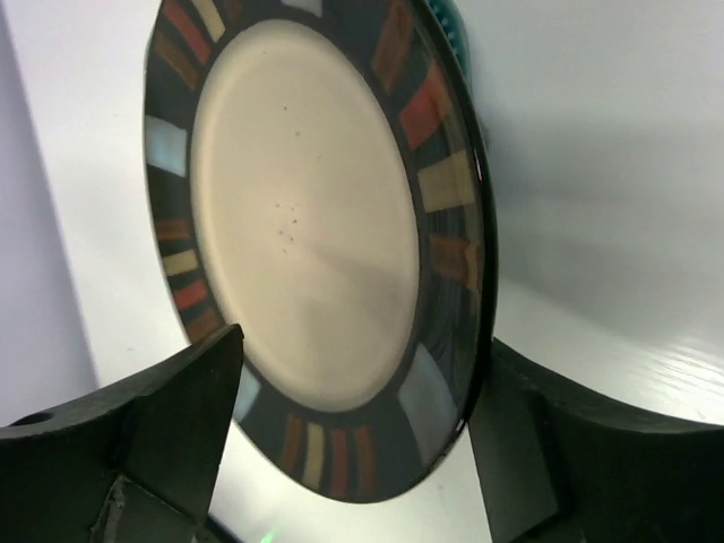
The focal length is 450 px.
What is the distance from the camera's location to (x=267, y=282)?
0.684 feet

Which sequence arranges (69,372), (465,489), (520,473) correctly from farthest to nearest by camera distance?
(69,372)
(465,489)
(520,473)

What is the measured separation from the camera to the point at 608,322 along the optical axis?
0.478 ft

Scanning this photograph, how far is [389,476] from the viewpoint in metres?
0.150

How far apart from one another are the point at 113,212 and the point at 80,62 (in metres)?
0.106

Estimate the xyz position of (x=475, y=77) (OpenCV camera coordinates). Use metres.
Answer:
(0.038, -0.067, 0.151)

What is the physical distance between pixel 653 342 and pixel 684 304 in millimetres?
15

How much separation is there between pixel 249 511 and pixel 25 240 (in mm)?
337

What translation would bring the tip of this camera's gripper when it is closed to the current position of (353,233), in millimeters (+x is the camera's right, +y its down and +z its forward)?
(1, -34, 16)

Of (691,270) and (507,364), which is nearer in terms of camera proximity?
(507,364)

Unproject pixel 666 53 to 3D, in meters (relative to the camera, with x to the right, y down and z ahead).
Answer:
(0.081, -0.059, 0.119)

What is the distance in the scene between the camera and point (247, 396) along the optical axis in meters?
0.221

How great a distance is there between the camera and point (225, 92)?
19.2 cm

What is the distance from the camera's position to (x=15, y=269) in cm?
43.2

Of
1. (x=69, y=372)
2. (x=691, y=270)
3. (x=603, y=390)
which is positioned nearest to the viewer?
(x=691, y=270)

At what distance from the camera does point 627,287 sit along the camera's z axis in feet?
0.458

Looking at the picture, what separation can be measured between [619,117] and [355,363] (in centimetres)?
12.1

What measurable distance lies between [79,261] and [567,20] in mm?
443

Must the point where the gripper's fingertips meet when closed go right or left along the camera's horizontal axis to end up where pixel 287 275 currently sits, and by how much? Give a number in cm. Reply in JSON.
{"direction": "left", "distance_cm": 2.9}

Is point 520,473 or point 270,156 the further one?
point 270,156

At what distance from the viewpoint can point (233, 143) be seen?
0.199 m

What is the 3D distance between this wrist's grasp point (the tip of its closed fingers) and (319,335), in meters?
0.043

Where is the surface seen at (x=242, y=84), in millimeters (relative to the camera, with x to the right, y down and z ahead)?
(-50, -79, 183)

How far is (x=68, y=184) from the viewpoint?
38.3cm

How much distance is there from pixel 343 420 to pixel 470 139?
0.392 feet

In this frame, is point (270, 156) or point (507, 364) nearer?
point (507, 364)

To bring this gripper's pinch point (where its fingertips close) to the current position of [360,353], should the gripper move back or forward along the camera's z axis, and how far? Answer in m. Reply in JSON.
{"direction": "forward", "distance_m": 0.023}
